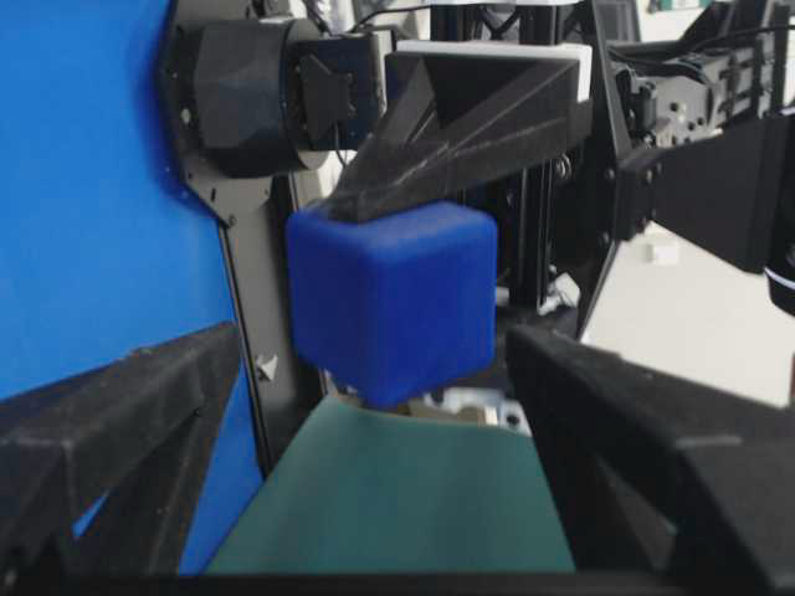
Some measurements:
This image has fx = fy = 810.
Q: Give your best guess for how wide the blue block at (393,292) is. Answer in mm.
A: Close to 50 millimetres.
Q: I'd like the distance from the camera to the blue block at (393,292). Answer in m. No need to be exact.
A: About 0.18 metres from the camera.
